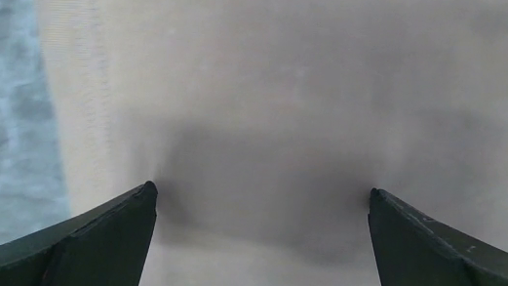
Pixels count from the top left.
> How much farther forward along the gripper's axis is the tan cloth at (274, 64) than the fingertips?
2.9 centimeters
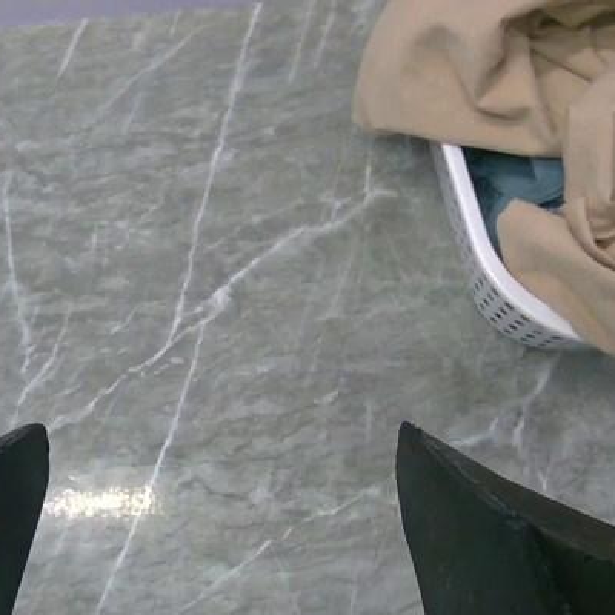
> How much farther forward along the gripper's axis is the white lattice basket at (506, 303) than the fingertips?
17.1 centimeters
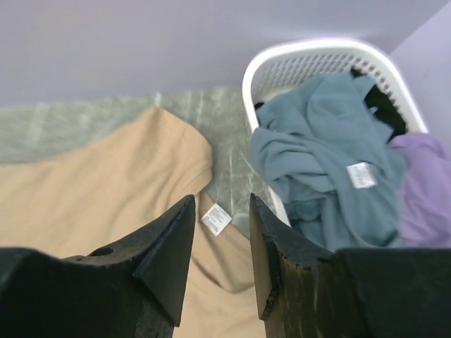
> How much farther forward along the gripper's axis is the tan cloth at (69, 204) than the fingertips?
9.8 centimeters
